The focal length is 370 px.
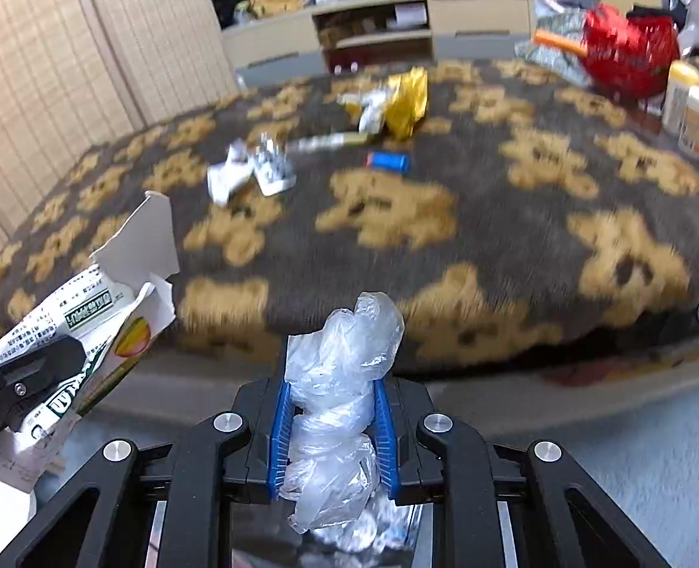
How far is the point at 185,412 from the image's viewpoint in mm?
568

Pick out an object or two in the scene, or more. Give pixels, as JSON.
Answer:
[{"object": "crumpled clear plastic bag", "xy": [341, 409]}]

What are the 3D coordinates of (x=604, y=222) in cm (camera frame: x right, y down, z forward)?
(20.9, -4.7, 24.4)

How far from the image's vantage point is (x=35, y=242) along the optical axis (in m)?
0.432

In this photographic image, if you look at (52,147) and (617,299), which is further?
(52,147)

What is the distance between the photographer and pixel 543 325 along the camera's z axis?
9.72 inches

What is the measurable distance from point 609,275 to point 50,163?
1076 mm

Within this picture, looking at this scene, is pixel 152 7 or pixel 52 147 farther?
pixel 152 7

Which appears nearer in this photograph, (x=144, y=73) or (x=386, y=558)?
(x=386, y=558)

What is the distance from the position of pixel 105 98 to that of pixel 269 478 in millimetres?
1007

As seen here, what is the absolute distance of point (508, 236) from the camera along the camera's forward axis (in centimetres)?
25.6

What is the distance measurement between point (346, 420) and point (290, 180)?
0.987ft

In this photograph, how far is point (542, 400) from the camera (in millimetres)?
483

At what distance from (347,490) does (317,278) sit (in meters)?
0.183

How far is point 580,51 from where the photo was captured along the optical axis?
0.406 m

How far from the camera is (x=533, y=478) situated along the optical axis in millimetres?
62

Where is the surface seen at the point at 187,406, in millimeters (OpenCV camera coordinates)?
(-261, 203, 533)

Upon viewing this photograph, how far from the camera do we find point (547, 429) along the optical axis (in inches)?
19.56
